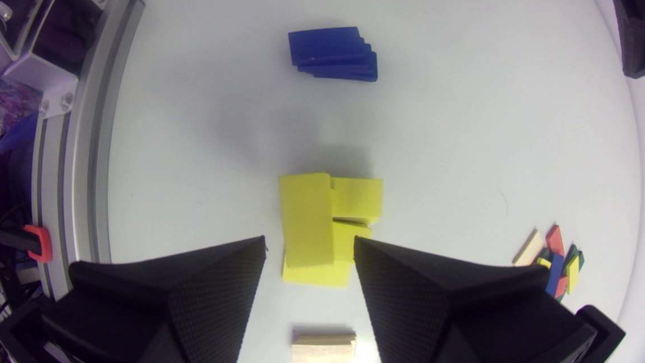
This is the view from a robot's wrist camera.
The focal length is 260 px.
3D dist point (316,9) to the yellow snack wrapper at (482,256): Yellow snack wrapper not visible
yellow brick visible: Yes
